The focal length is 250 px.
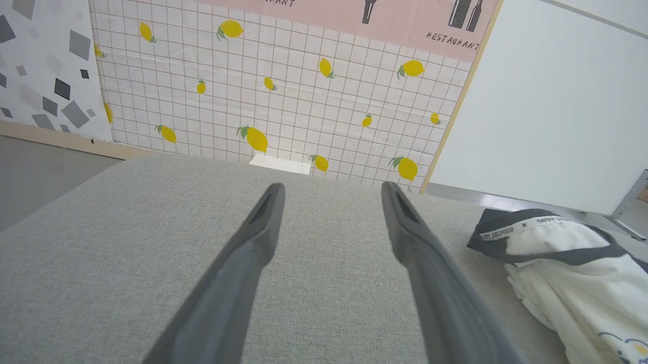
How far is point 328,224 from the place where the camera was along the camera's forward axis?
1.062ft

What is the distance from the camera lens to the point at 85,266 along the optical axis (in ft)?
0.73

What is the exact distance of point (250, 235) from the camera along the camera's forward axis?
0.277 ft

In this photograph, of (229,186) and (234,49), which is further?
(234,49)

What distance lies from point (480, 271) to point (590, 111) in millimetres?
1273

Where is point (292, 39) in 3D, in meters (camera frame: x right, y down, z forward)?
(-0.091, -0.421, 0.785)

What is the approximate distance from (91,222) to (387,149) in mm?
851

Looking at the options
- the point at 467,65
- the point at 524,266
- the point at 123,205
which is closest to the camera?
the point at 524,266

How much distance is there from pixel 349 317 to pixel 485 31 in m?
0.92

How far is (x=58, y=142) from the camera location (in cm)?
98.9

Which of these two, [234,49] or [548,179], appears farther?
[548,179]

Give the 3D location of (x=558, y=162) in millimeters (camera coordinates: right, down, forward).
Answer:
(1124, -42, 1131)

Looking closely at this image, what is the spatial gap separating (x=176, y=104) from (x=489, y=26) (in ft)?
3.54

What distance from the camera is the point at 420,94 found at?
845 millimetres

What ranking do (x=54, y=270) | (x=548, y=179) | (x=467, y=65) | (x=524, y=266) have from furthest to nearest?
(x=548, y=179) > (x=467, y=65) > (x=524, y=266) > (x=54, y=270)

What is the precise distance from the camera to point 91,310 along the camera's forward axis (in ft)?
0.62

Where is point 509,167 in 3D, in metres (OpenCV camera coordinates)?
(0.892, -0.022, 1.152)

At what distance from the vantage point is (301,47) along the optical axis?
79.4cm

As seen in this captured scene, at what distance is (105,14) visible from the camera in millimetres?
762

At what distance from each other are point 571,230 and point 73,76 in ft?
4.48

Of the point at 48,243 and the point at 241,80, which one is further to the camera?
the point at 241,80

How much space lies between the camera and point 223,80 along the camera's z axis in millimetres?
850

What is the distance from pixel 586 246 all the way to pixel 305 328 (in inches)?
10.68
